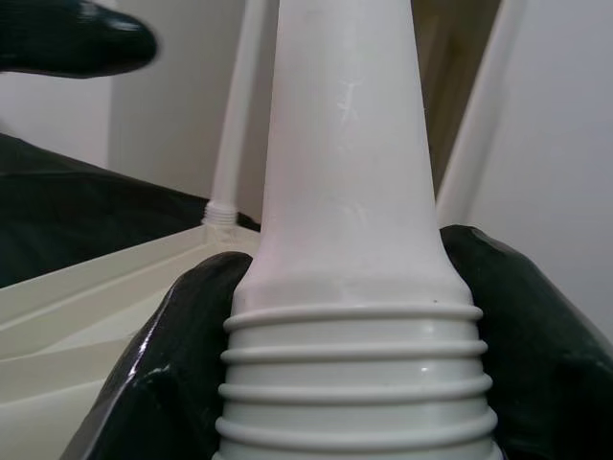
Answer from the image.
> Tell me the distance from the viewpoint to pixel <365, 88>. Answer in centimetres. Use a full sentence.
From the lens, pixel <365, 88> is about 7.4 centimetres away.
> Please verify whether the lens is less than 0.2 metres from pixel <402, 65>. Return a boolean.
true
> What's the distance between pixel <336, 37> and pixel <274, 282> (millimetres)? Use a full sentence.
A string stretched from pixel <336, 37> to pixel <274, 282> would measure 48 millimetres.
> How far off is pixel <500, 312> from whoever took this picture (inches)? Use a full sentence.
The camera is separated from pixel <500, 312> by 2.5 inches.
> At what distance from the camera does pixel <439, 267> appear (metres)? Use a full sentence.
The distance between the lens and pixel <439, 267> is 0.066 metres.
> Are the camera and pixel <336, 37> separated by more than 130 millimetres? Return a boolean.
false
